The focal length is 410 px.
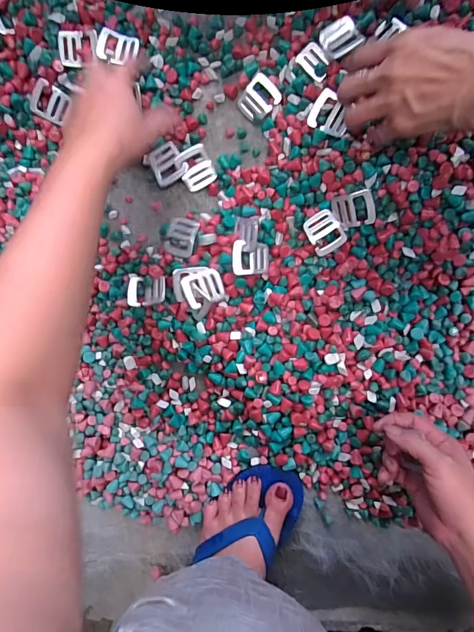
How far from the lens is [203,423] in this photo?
1.647 feet

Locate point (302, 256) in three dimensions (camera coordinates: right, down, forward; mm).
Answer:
(76, -69, 472)

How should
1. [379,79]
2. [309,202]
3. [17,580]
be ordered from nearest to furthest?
1. [17,580]
2. [379,79]
3. [309,202]

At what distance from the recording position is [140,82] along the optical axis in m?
0.468

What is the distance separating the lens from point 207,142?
482 mm

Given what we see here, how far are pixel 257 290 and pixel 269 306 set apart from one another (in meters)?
0.024

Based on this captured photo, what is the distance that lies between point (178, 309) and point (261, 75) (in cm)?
28.2

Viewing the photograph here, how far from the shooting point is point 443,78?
292 mm

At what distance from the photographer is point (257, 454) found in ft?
1.658

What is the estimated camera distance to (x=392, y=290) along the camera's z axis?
1.489ft

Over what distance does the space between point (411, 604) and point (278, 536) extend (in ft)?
0.656

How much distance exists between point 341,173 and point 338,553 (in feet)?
1.420

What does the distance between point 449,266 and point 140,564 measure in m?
0.526

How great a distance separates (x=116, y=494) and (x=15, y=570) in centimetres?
37.0

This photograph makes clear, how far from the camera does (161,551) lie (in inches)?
20.87

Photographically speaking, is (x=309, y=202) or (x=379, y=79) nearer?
(x=379, y=79)

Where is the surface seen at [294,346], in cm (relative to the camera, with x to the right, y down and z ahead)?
(6.6, 3.4, 46.6)

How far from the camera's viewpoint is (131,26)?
0.475 m

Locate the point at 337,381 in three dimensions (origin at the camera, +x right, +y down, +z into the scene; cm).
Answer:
(11.4, 7.5, 46.6)

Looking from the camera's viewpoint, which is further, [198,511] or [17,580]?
[198,511]

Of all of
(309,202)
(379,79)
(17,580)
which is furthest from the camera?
(309,202)

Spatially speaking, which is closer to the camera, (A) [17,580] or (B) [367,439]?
(A) [17,580]

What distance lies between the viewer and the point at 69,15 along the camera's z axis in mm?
471
